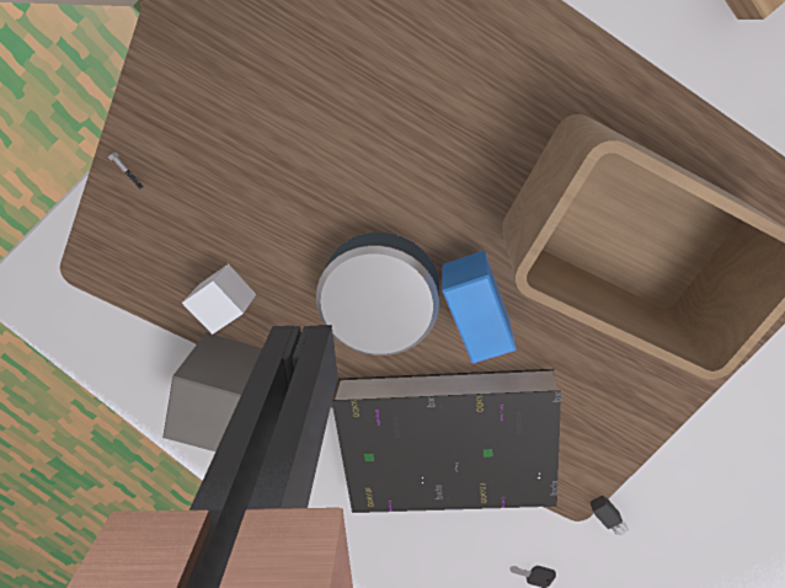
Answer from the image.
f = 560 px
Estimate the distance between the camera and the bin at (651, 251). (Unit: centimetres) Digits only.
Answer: 39.7
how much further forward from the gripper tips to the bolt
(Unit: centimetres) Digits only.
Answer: 24.9
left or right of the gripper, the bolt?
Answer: left
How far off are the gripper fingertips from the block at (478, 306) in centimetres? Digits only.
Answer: 23.1
